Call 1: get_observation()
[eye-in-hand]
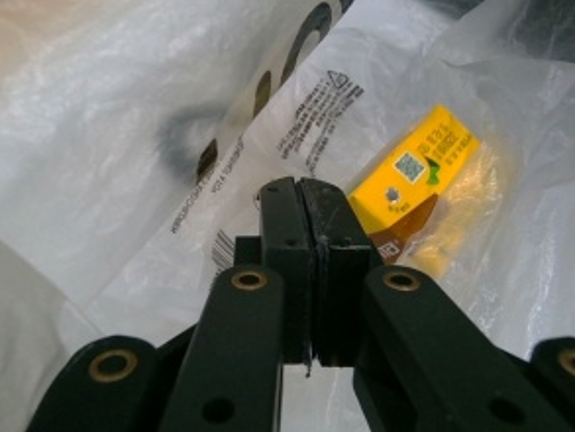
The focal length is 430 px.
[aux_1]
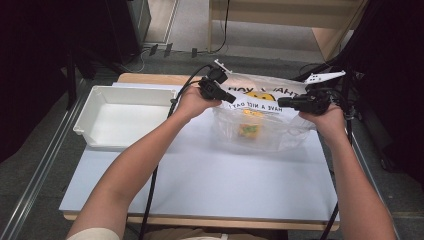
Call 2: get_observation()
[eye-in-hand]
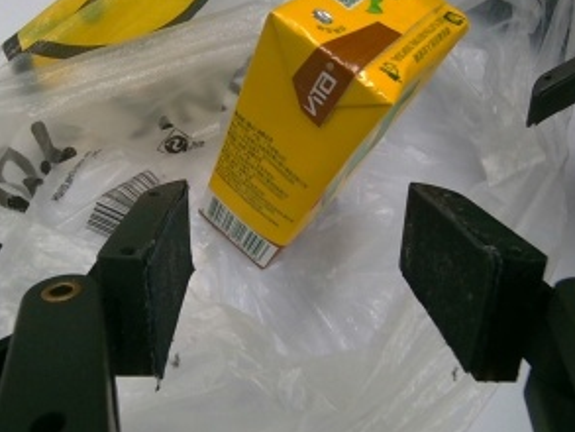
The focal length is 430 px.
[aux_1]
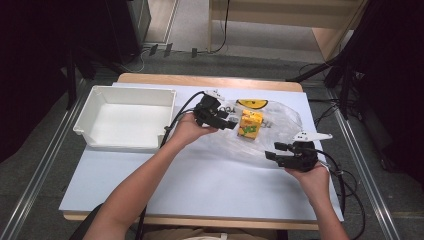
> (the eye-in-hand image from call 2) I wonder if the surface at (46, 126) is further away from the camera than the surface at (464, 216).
Yes.
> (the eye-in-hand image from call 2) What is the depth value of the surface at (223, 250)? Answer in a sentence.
That's 189 millimeters.
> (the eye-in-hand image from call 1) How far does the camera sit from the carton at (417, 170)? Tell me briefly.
Roughly 156 millimeters.
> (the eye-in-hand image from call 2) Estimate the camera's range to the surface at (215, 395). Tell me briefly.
Close to 160 millimeters.
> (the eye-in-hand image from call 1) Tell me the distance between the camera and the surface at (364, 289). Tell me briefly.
Around 75 millimeters.
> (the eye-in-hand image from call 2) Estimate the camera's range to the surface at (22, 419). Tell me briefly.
Estimated at 45 millimeters.
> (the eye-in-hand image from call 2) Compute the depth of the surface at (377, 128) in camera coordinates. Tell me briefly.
Roughly 121 millimeters from the viewpoint.
